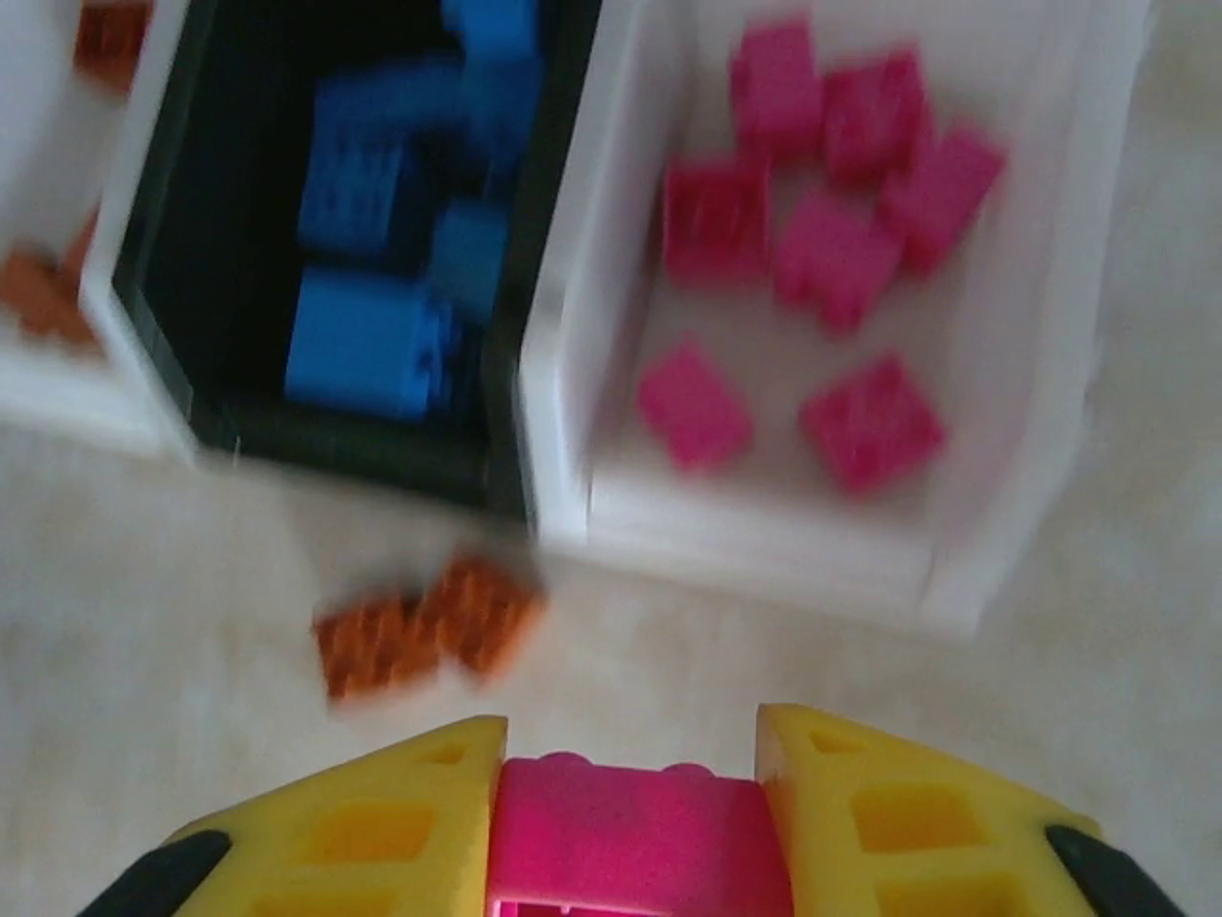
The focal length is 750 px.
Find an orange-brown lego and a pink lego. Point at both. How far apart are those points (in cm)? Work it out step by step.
Orange-brown lego: pixel (375, 648), depth ≈ 23.6 cm
Pink lego: pixel (871, 428), depth ≈ 21.3 cm
Gap in the image plane ≈ 16.3 cm
Depth gap = 23.6 - 21.3 = 2.3 cm
Total distance = √(gap in the image plane² + depth gap²) = √(16.3² + 2.3²) = 16.5 cm
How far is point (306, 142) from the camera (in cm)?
24.4
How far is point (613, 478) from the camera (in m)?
0.203
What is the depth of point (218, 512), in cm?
27.9
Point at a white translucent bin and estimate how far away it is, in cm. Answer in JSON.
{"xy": [995, 339], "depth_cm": 19.8}
